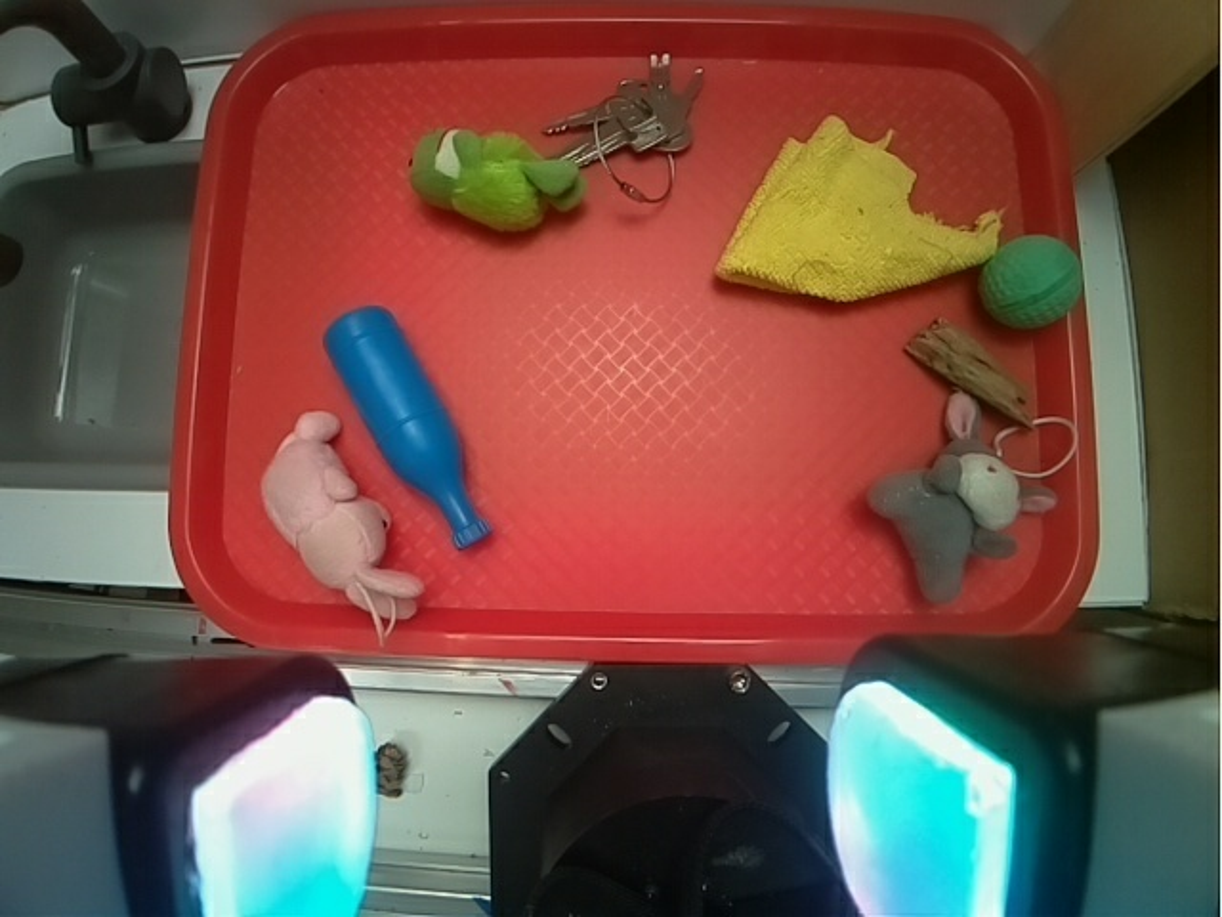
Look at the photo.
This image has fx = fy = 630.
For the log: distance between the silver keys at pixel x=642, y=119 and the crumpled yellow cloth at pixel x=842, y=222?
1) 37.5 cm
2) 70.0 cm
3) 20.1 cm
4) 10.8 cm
4)
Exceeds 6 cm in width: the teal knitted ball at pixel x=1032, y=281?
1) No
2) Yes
1)
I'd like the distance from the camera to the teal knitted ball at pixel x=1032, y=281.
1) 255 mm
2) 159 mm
1)
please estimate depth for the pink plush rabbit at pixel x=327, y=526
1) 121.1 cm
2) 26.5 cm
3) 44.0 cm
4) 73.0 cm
2)
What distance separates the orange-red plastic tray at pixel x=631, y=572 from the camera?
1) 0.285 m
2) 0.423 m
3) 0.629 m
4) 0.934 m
1)
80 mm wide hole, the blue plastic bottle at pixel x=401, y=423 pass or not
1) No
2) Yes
2)
